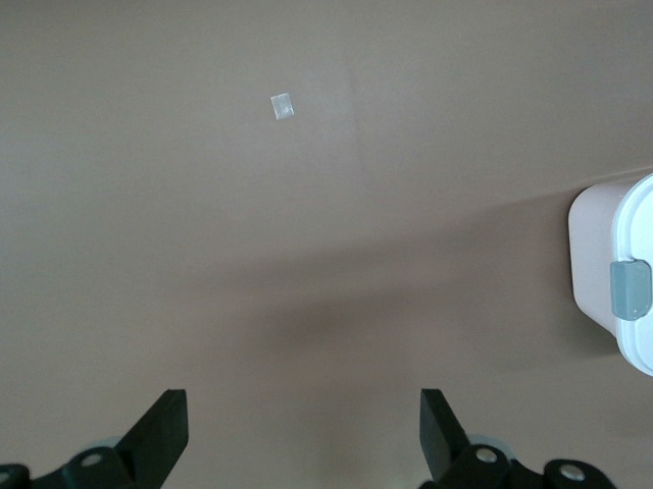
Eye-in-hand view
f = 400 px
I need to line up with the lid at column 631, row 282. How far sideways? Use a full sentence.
The lateral move that lines the hand up with the lid at column 631, row 282 is 13 in right.
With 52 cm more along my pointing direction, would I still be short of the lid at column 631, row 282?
no
